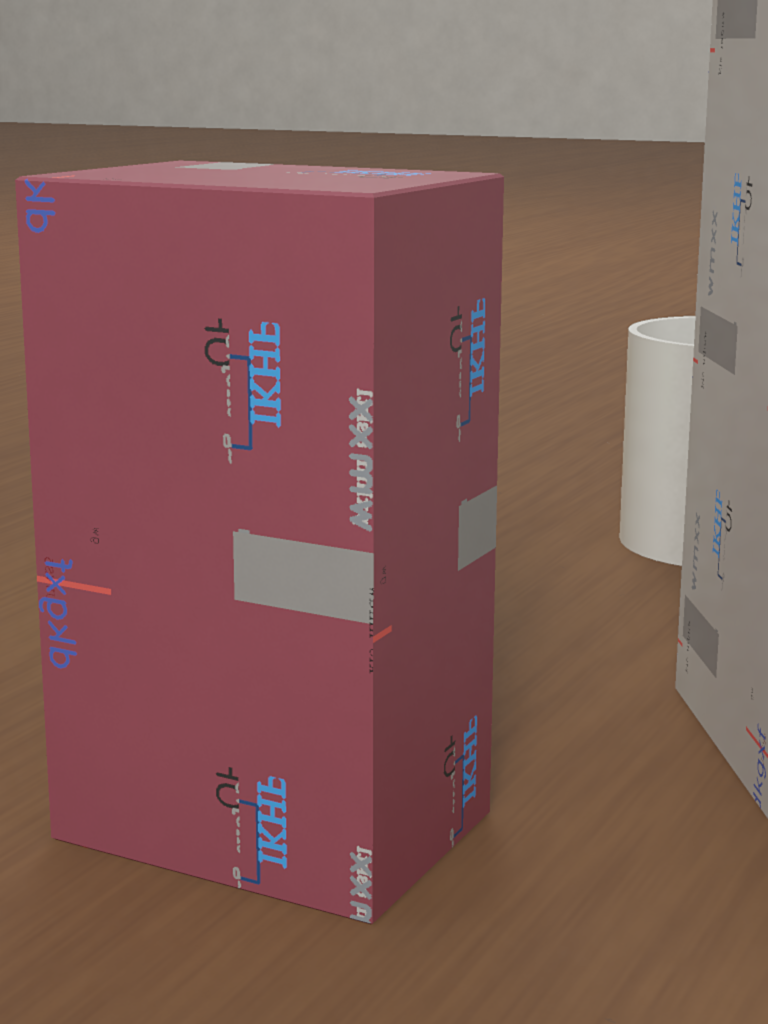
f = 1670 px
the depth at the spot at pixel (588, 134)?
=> In camera coordinates, the spot at pixel (588, 134) has a depth of 370.5 centimeters.
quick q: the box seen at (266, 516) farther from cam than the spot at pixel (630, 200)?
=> No
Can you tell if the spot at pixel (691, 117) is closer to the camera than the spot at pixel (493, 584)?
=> No
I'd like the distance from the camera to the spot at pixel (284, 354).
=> In camera coordinates, the spot at pixel (284, 354) has a depth of 35.5 centimeters.
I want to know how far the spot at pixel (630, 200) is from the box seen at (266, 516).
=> The spot at pixel (630, 200) and the box seen at (266, 516) sit about 191.6 centimeters from each other.
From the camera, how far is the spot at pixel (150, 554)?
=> The camera is separated from the spot at pixel (150, 554) by 38.4 centimeters.
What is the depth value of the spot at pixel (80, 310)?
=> From the viewpoint of this photo, the spot at pixel (80, 310) is 37.7 centimeters away.
